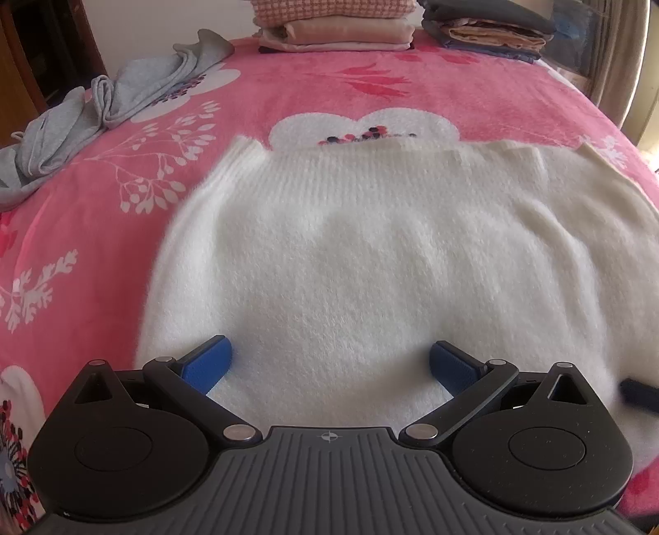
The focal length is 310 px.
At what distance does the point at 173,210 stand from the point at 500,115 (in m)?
0.375

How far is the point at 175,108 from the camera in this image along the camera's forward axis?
1.168 ft

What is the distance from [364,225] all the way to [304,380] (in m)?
0.096

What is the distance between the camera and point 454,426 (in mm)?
62

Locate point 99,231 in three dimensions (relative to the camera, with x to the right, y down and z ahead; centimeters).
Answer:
(-21.8, -3.7, 23.1)

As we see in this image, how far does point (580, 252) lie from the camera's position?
0.154 m

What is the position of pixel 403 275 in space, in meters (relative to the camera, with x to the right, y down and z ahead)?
(0.038, 0.002, 0.157)

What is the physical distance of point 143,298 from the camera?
18.9 centimetres

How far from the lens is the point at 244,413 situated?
0.122 m

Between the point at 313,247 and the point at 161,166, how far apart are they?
0.216m

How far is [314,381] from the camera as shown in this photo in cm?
12.9

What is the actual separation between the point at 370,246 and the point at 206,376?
0.108 meters

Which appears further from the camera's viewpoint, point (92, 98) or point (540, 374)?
point (92, 98)

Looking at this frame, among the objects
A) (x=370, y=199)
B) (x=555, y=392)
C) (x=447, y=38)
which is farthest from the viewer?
(x=447, y=38)

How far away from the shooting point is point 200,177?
255 mm

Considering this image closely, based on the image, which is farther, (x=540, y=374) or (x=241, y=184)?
(x=241, y=184)

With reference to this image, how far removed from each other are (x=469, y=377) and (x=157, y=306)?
0.147m

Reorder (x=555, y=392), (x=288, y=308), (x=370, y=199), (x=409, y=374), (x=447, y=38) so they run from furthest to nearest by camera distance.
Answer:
(x=447, y=38)
(x=370, y=199)
(x=288, y=308)
(x=409, y=374)
(x=555, y=392)

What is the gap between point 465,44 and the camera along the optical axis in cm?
43.9

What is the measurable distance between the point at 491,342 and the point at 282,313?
0.340ft

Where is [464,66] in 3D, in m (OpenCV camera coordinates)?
(0.227, -0.344, 0.398)

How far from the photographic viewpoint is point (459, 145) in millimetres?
227

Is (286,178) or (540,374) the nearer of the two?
(540,374)
